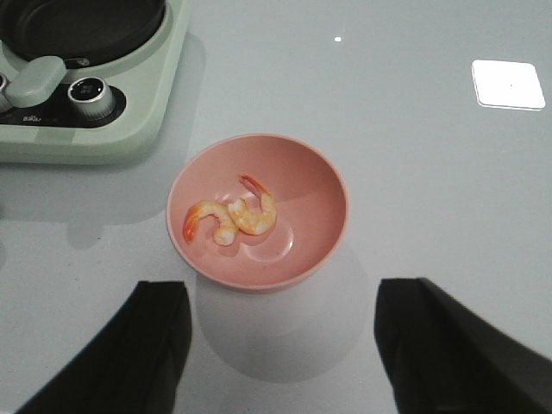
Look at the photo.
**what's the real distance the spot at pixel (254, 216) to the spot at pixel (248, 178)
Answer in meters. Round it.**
They're about 0.03 meters apart.

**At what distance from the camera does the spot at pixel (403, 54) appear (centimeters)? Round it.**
It's 49 centimeters away.

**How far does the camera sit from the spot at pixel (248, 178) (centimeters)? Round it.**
The spot at pixel (248, 178) sits about 37 centimeters away.

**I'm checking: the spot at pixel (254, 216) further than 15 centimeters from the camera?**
yes

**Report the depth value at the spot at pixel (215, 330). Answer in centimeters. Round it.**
Somewhere near 32 centimeters.

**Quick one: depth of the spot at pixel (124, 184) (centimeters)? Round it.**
The spot at pixel (124, 184) sits about 40 centimeters away.

